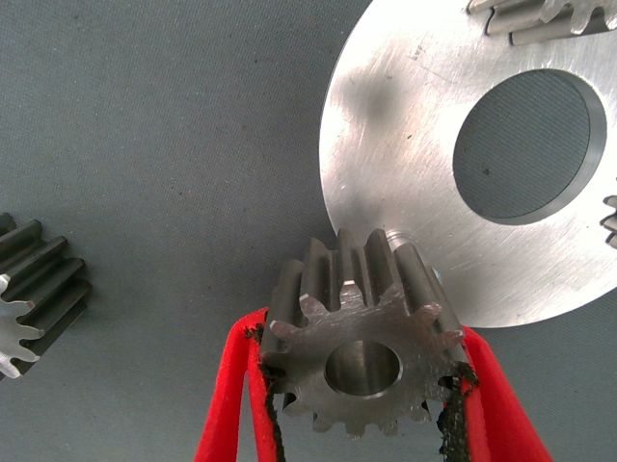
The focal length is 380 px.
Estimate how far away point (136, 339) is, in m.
0.15
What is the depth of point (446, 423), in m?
0.07
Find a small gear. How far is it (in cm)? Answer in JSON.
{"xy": [362, 334], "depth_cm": 7.3}
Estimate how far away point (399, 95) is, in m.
0.12
